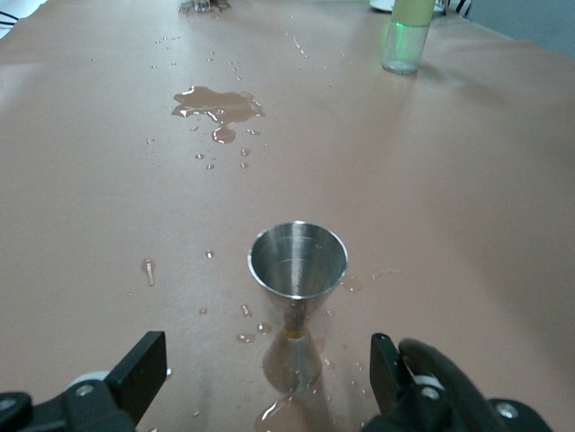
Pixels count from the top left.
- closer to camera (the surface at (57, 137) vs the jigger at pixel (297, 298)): the jigger at pixel (297, 298)
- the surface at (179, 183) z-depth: 39.7 cm
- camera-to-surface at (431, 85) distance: 63.3 cm
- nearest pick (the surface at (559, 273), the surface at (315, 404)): the surface at (315, 404)
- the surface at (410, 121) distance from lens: 52.7 cm
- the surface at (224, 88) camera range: 59.3 cm
